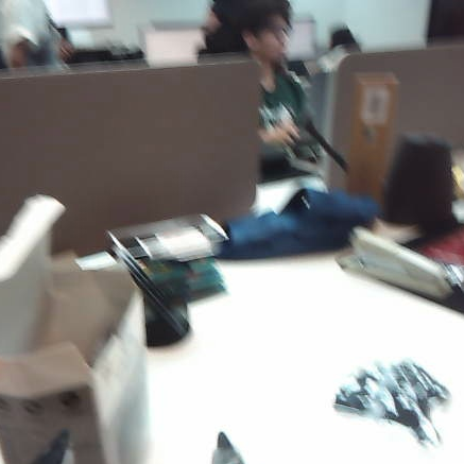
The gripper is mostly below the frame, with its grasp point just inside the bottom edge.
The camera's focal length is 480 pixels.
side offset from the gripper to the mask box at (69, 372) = left by 6.7 cm
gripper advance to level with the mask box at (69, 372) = 16.3 cm
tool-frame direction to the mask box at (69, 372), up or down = down
